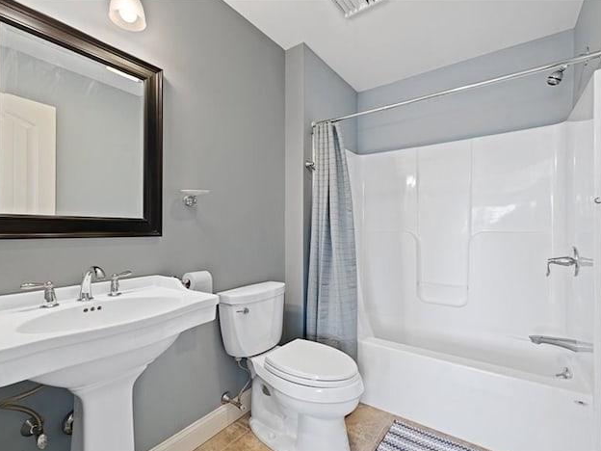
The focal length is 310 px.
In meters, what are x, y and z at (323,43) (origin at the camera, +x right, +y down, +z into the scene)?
(0.15, -1.22, 2.12)

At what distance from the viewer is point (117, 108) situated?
1.30 metres

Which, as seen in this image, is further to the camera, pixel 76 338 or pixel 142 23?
pixel 142 23

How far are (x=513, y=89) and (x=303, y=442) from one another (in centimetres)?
251

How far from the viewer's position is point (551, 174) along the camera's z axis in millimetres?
1965

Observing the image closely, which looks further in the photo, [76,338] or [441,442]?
[441,442]

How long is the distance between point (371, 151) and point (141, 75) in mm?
1909

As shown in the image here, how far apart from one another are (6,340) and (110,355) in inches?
8.8

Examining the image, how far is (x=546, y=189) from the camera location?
198 cm

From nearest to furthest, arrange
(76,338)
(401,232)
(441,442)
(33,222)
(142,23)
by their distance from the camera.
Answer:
(76,338)
(33,222)
(142,23)
(441,442)
(401,232)

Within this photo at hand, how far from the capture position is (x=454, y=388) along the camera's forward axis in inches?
66.7

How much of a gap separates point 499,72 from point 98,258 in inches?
106

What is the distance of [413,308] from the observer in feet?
7.88

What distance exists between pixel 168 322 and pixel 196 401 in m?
0.86

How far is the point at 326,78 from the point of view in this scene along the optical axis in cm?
236

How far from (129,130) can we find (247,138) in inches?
27.2

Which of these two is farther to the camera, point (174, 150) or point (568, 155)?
point (568, 155)

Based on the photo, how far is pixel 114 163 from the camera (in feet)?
4.24

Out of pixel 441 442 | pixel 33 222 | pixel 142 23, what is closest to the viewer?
pixel 33 222

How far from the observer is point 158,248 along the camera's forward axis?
141 cm

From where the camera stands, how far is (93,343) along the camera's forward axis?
80 cm

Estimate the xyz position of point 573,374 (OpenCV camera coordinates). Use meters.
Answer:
(1.32, 0.72, 1.54)

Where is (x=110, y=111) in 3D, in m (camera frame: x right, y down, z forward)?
(-0.78, -0.47, 1.28)
